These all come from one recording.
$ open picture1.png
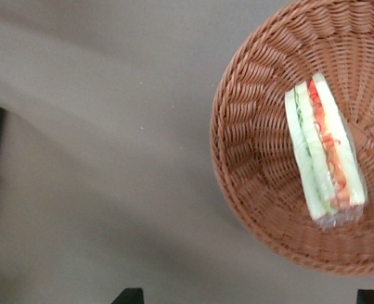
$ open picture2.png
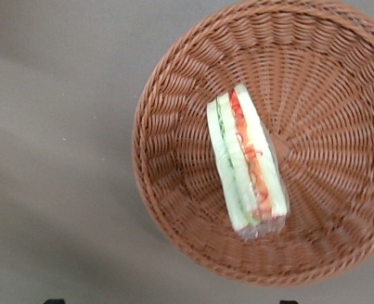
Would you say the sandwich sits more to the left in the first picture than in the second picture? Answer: no
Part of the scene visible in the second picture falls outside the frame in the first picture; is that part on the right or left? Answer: right
